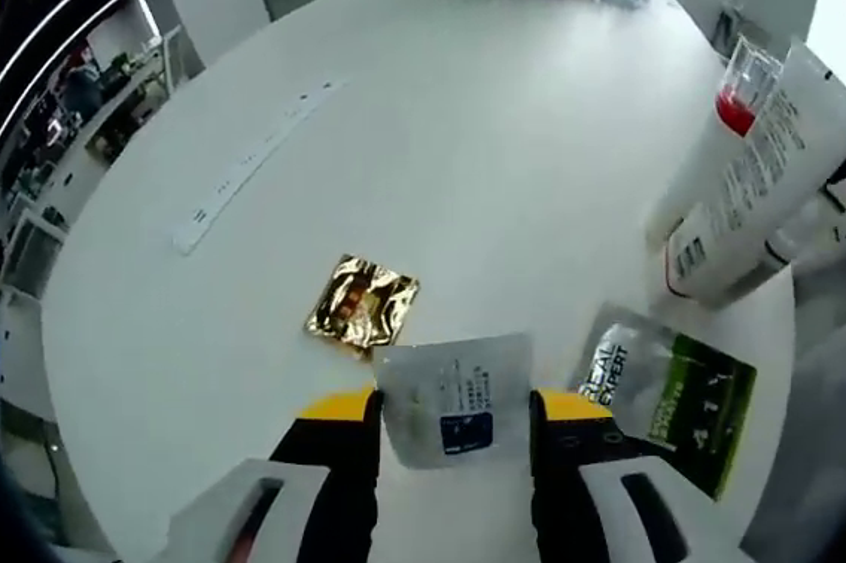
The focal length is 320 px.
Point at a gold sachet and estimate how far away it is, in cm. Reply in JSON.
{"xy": [364, 301], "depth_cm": 20.5}
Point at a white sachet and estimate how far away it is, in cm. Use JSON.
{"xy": [453, 398], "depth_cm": 11.2}
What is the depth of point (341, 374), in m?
0.182
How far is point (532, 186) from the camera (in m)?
0.240
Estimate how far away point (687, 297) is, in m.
0.148
